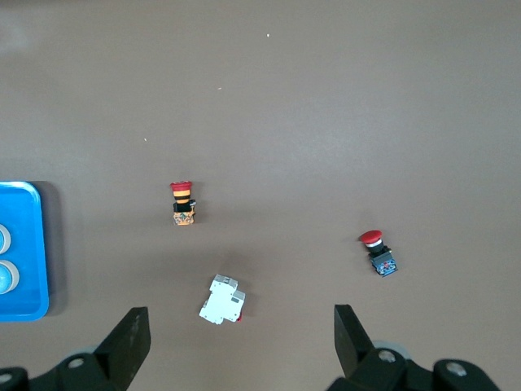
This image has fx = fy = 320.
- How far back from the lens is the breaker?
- The camera is 56.7cm from the breaker.
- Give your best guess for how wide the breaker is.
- My estimate is 6.2cm.
